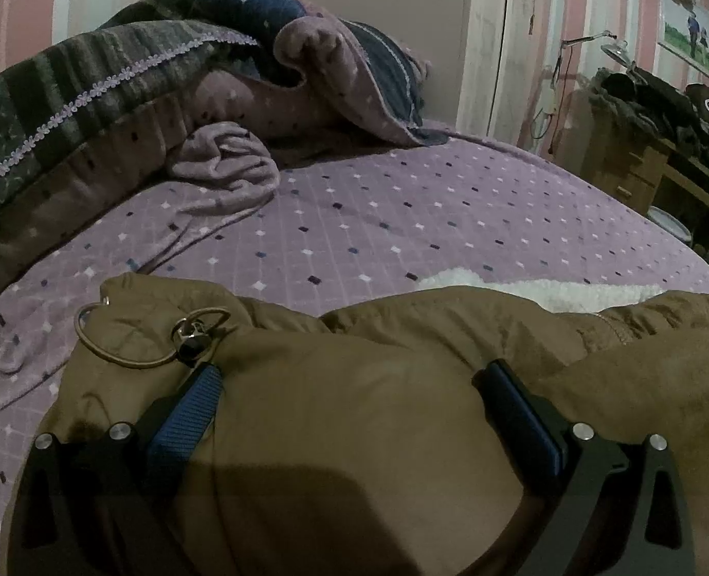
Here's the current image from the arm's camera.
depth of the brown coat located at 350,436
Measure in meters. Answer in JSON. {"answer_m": 0.084}
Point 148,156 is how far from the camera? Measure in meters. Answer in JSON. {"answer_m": 0.233}
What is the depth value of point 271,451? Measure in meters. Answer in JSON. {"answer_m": 0.083}
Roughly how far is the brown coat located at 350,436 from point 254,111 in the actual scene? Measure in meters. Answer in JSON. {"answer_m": 0.329}
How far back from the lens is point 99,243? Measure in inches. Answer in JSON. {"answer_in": 7.9}
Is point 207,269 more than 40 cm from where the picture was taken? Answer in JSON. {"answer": false}
